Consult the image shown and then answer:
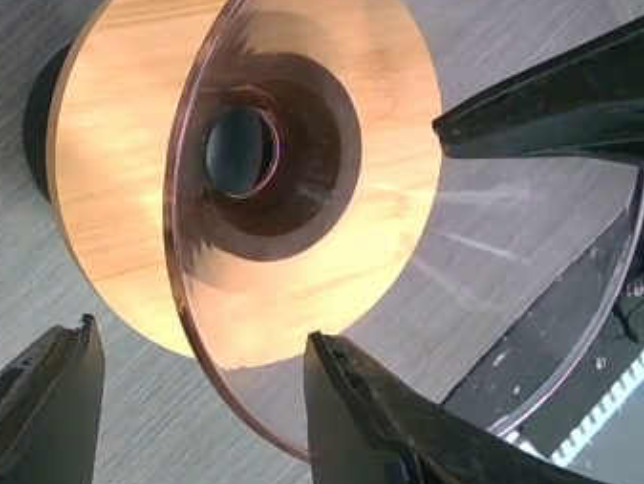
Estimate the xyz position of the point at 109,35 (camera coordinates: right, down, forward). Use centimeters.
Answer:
(-5.1, -5.0, 17.7)

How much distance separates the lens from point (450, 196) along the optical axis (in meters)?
0.229

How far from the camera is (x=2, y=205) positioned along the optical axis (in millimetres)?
306

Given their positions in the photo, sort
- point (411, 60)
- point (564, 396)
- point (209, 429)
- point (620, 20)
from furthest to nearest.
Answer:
point (564, 396)
point (209, 429)
point (411, 60)
point (620, 20)

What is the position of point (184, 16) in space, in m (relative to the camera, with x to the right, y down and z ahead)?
(-0.035, -0.057, 0.186)

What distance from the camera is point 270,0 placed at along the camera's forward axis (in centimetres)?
18.5

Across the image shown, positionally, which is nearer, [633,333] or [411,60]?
[411,60]

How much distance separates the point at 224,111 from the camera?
0.209 metres

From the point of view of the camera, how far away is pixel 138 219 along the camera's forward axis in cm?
19.0

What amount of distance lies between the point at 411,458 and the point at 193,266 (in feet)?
0.407

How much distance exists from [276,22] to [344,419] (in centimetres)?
11.8

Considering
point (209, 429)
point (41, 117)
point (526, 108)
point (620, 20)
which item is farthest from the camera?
point (209, 429)

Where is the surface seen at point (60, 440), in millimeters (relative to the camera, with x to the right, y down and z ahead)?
(-37, 28, 103)

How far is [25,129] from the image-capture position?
303 mm

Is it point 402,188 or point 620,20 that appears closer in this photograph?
point 620,20

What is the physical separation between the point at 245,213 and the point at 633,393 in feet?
1.450

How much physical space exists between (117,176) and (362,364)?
9.4cm

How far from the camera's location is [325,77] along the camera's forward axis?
208 mm

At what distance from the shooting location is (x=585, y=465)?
55.4cm

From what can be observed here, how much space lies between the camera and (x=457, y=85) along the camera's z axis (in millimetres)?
213

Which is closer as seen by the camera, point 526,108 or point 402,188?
point 526,108

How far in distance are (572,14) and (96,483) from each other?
11.77 inches
